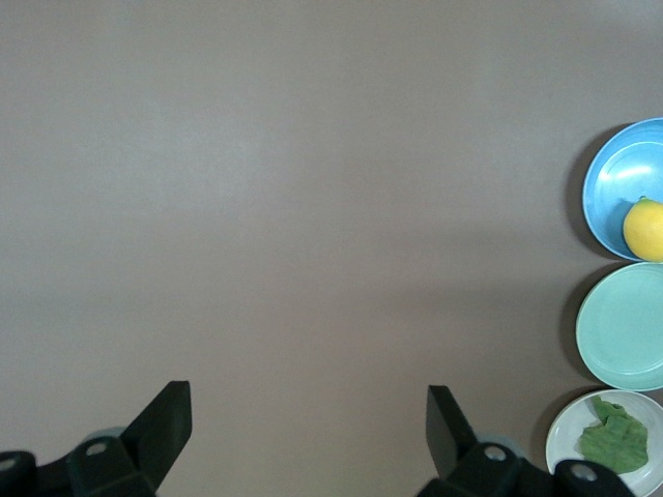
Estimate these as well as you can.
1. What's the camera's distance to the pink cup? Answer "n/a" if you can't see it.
n/a
2. Where in the image do you see the dark green lettuce, and how far from the camera (in meters)? Answer "n/a" if you can't see it.
(614, 434), 0.619 m
3. Give a pixel on a yellow lemon, and its distance along the optical axis in meters. Answer "n/a" if you can't see it.
(643, 229), 0.534 m
4. Depth reading at the blue plate? Answer "n/a" if you can't see it.
0.567 m
5. How far away does the point at (32, 51) sit from the point where this was shot?
0.556 m
6. How far back from the lens is the point at (437, 339)?
0.614 m
